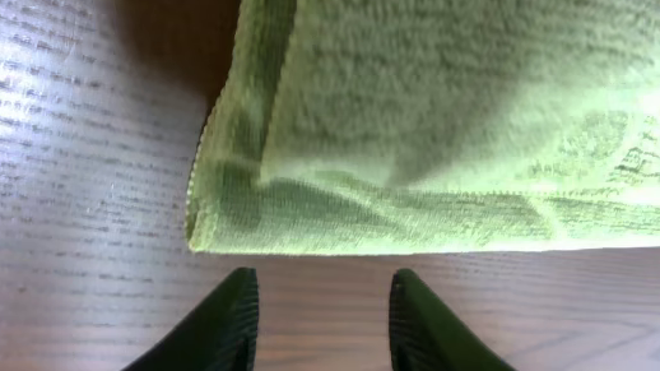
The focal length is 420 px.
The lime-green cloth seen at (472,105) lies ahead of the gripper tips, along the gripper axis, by 3.0 centimeters.
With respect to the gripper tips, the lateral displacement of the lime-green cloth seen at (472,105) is 4.0 centimeters right.
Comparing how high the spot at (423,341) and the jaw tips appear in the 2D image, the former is lower.
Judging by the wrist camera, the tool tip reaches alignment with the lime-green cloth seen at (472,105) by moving up.
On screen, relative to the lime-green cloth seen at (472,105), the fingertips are lower.
